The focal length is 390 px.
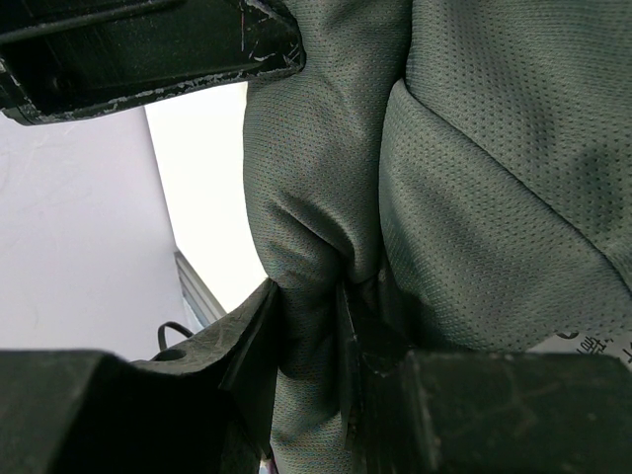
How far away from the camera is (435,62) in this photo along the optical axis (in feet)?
0.328

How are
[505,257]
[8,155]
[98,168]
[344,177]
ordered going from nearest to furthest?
[505,257], [344,177], [8,155], [98,168]

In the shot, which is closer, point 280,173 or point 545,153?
point 545,153

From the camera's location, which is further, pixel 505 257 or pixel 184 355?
pixel 505 257

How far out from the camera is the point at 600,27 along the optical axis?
0.076 metres

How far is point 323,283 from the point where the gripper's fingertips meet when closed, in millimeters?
22

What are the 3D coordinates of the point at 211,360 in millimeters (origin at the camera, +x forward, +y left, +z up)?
(67, 19, -22)

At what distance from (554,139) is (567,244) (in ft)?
0.078

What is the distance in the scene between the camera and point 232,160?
26.2 cm

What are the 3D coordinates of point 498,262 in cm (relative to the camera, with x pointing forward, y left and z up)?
(9.7, -4.4, -0.7)

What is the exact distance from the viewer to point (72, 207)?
1.566 ft

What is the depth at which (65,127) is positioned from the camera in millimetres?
449

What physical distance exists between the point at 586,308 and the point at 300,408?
0.317ft

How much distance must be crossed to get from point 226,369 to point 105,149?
0.501 m

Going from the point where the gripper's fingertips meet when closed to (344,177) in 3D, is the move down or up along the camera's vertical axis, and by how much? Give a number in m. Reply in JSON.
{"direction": "up", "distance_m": 0.036}

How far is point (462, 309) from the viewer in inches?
4.17

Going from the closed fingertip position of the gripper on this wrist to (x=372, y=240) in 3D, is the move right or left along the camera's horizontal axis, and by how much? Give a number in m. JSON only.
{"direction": "right", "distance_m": 0.021}

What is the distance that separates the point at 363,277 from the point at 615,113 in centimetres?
8.1

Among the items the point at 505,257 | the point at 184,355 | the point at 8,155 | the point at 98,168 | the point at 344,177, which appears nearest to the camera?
the point at 184,355

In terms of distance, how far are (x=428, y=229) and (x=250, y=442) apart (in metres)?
0.069

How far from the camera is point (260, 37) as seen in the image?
0.347 ft

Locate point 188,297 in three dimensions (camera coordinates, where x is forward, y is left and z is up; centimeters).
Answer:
(56.9, 20.0, -9.2)

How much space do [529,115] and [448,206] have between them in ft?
0.093

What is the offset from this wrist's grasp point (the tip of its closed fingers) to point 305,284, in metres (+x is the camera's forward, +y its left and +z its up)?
(-0.023, 0.001, 0.002)

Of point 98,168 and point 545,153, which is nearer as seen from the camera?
point 545,153

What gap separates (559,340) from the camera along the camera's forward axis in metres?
0.094

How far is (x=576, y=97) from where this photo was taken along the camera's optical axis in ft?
0.268
